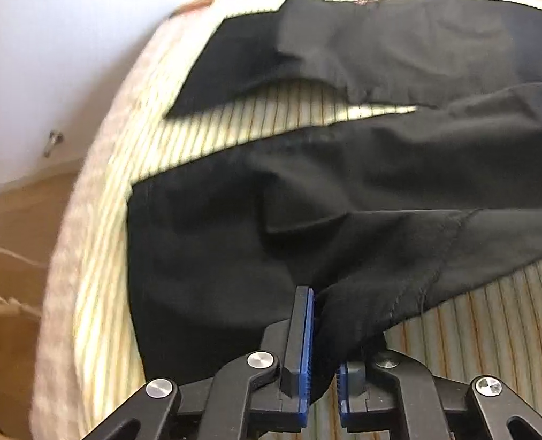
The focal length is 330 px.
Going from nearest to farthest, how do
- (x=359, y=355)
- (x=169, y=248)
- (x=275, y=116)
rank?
(x=359, y=355), (x=169, y=248), (x=275, y=116)

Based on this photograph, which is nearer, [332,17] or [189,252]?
[189,252]

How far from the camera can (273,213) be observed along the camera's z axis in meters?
0.18

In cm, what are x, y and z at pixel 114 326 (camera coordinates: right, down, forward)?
(-9.9, 6.5, 18.0)

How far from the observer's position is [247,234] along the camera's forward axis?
18.7 centimetres

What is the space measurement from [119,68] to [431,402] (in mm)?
757

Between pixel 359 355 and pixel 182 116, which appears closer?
pixel 359 355

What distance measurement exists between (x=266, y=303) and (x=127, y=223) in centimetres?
12.0

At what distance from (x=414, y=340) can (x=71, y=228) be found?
0.26 m

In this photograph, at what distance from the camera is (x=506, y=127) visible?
0.16 metres

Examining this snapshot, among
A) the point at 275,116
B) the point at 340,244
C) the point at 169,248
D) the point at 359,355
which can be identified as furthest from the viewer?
the point at 275,116

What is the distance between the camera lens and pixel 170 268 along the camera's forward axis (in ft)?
0.62

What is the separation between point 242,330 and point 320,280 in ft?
0.15

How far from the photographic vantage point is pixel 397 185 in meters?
0.18

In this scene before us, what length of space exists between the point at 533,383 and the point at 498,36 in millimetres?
330

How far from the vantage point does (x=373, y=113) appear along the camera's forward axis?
219mm

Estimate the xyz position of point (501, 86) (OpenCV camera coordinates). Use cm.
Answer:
(18.7, -11.2, 20.8)

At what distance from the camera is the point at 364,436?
124 millimetres

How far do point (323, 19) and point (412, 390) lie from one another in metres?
0.34

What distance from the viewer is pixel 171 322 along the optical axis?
0.557 ft

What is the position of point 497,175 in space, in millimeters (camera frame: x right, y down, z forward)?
(128, -26, 156)

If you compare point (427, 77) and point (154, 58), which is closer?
point (427, 77)

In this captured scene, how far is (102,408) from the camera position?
0.501 feet
